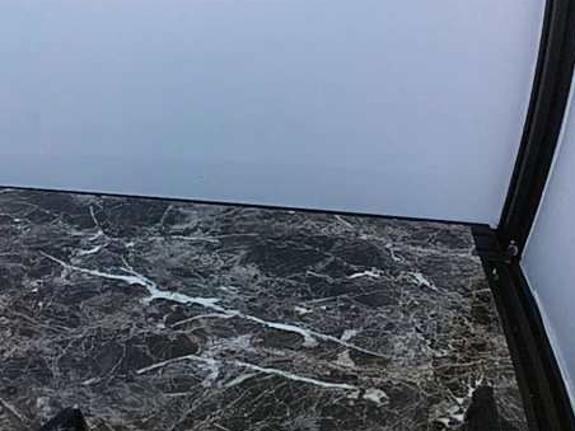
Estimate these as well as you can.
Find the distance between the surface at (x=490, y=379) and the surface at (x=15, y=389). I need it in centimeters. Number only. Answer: 33.0
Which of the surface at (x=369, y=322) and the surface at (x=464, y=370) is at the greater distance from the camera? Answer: surface at (x=369, y=322)
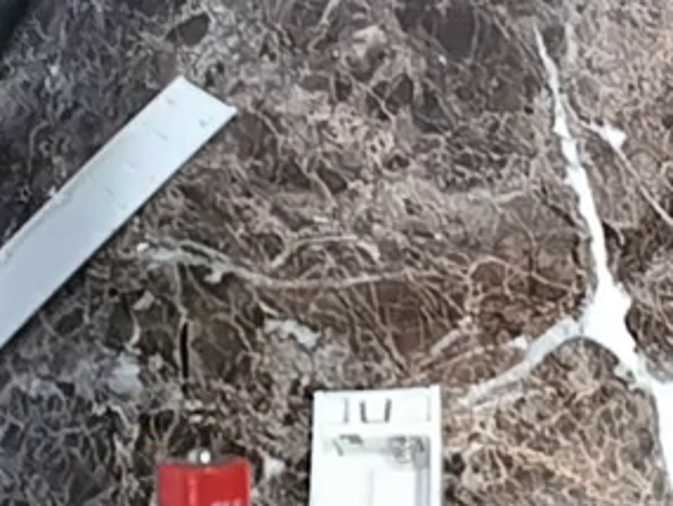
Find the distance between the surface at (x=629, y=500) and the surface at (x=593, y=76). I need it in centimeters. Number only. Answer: 12.7
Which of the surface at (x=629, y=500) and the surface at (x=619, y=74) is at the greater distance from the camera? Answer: surface at (x=619, y=74)
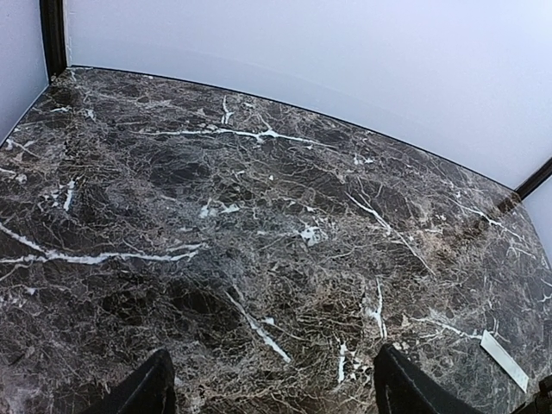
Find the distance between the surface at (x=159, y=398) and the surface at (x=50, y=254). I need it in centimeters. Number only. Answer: 22.2
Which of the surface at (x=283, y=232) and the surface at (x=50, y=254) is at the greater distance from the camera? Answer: surface at (x=283, y=232)
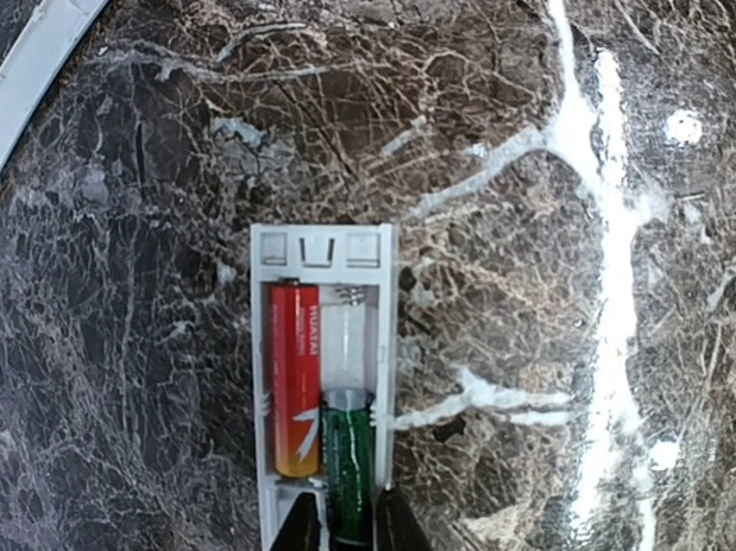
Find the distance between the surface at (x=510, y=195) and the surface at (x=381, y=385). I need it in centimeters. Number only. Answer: 5.3
